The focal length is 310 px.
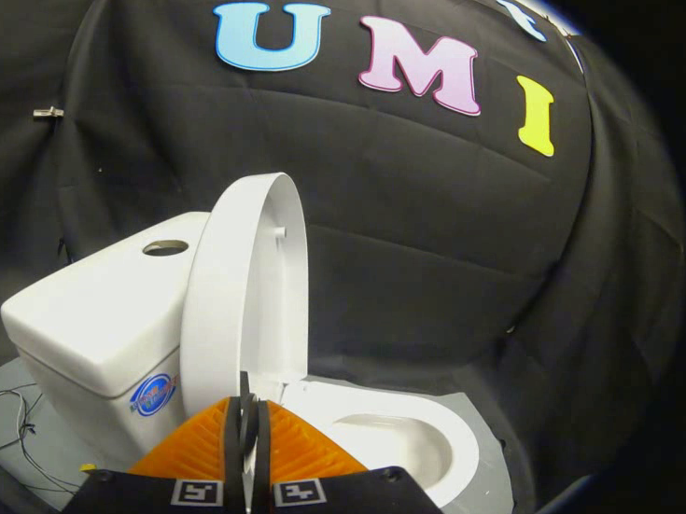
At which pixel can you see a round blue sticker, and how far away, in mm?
[152, 395], 142 mm

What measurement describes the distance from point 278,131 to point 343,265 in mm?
450

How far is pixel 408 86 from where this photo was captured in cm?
69.1

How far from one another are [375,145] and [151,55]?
2.309 feet

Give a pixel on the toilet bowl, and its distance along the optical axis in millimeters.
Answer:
(449, 440), 422 millimeters

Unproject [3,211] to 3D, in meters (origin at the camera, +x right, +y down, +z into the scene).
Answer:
(-0.910, -0.177, 0.438)

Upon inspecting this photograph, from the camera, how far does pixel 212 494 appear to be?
5.1 cm

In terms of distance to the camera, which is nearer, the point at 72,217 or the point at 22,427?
the point at 22,427

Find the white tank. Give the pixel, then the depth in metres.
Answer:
[93, 314], 0.124 metres

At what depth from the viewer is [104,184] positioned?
2.282 ft

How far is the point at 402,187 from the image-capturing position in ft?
2.588

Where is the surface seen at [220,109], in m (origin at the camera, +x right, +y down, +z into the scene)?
(-0.285, -0.450, 0.667)

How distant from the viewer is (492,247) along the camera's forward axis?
34.30 inches

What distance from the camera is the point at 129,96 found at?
0.602 m

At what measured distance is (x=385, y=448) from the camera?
465 millimetres

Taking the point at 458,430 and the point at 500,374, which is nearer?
the point at 458,430

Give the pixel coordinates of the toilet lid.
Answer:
[243, 297]

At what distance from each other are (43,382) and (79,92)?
1007 mm

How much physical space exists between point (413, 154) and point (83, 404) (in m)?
0.838

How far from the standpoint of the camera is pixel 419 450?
0.459 metres

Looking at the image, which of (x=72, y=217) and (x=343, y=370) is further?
(x=343, y=370)
